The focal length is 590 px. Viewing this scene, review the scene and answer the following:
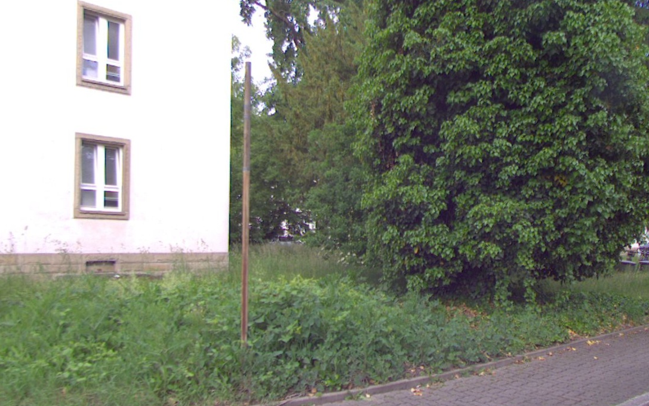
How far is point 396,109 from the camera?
923 cm

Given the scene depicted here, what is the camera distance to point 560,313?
8.91 metres

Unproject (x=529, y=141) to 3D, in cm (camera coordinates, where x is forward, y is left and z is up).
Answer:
(843, -295, 84)

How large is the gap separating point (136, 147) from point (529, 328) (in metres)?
13.5

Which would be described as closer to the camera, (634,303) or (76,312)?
(76,312)

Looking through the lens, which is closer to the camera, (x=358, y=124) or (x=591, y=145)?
(x=591, y=145)

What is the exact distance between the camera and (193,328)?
6.23 metres

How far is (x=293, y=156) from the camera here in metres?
20.2

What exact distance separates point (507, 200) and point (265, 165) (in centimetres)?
2401

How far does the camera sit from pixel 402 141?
9316 mm

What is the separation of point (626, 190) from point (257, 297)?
220 inches

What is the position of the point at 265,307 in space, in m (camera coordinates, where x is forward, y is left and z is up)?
(6.41, 0.63, -1.09)

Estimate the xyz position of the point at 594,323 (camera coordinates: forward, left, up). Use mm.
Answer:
(8782, -4137, -1776)

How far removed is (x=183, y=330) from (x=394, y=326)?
7.51 ft

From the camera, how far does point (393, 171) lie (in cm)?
916

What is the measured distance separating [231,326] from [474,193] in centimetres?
456

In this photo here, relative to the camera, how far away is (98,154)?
17.2 metres

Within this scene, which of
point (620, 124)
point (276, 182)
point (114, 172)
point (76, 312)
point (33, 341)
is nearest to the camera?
point (33, 341)

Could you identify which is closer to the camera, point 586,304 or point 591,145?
point 591,145

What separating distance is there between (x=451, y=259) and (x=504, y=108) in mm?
2281

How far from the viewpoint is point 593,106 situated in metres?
8.33

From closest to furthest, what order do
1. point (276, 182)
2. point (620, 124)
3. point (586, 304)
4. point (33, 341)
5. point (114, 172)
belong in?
point (33, 341), point (620, 124), point (586, 304), point (114, 172), point (276, 182)

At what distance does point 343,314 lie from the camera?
19.3 feet
